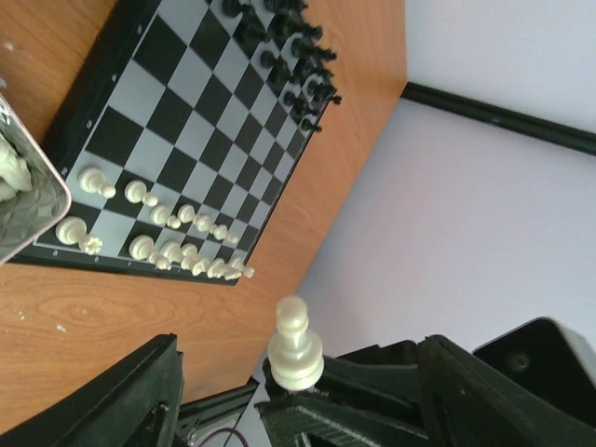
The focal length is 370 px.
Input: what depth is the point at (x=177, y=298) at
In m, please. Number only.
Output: 0.395
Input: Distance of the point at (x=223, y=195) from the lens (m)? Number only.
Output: 0.357
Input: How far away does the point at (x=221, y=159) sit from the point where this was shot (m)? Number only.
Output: 0.334
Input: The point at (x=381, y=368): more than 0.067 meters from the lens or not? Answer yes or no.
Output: Yes.
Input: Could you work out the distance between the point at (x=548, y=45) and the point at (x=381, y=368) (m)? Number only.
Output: 0.636
